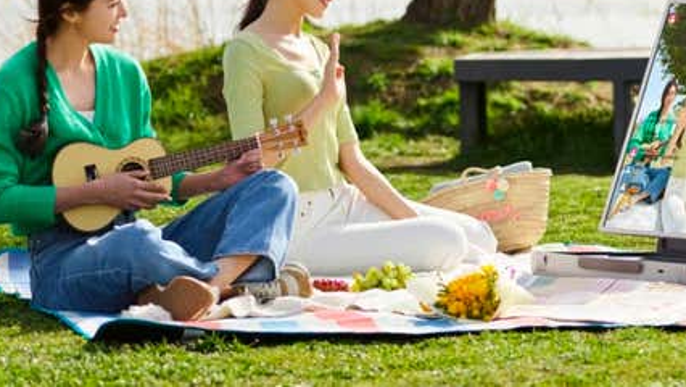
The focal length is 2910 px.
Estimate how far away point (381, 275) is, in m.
8.717
